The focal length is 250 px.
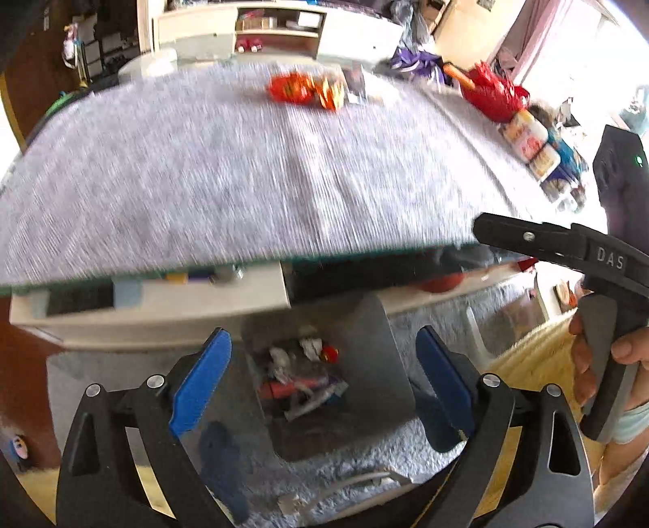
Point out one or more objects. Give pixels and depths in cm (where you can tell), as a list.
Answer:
- white shelf (276, 30)
- red bag (494, 95): 39.5 cm
- grey table (202, 171): 19.0 cm
- grey trash bin (377, 390)
- orange-red snack wrapper (302, 90): 24.5 cm

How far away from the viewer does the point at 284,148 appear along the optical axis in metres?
0.223

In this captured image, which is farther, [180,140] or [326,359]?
[326,359]

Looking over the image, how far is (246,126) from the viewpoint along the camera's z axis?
231 mm

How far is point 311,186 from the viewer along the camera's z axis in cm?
20.4

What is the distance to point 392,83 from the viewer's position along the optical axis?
0.398m

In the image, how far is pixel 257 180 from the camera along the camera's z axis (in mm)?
197

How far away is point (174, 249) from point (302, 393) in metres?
0.386

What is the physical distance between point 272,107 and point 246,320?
0.263m

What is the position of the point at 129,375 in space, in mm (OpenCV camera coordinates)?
(-425, 246, 377)

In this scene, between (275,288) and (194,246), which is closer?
(194,246)

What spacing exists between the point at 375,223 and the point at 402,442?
52.5cm

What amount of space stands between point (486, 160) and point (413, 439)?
0.600m

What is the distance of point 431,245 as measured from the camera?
0.676 feet

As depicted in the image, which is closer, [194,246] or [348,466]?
[194,246]

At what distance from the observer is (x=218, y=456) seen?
1.159 feet

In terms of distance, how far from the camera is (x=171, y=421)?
51 millimetres

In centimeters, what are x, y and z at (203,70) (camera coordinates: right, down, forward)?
(-21.1, -33.1, 29.8)
